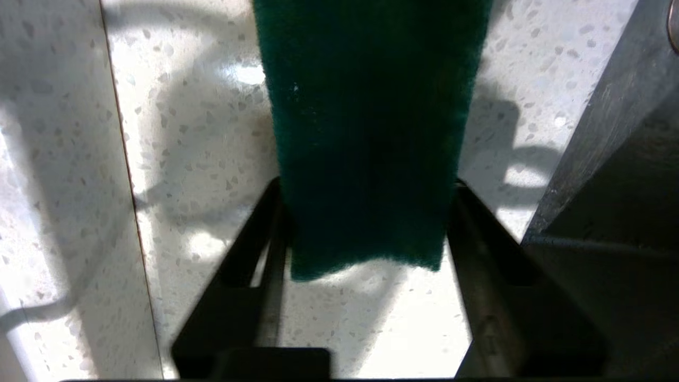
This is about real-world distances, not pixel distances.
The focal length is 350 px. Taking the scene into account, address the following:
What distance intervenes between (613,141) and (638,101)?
43 millimetres

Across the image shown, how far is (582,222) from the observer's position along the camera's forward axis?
0.386 metres

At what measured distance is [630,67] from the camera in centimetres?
32.9

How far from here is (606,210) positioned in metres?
0.384

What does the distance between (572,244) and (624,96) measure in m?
0.164

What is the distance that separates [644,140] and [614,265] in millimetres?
137

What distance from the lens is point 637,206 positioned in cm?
38.4

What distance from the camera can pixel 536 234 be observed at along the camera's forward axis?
1.288 feet

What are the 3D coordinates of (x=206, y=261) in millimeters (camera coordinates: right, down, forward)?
(-54, 26, 138)

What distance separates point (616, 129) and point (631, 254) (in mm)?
148

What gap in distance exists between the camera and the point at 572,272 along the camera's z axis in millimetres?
358

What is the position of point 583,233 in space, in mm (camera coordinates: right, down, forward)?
(276, 41, 390)

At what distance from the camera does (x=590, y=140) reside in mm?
359

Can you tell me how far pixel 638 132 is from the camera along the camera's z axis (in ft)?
1.174

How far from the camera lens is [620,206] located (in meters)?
0.384

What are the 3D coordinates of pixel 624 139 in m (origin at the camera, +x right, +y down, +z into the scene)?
(0.299, -0.062, 0.360)
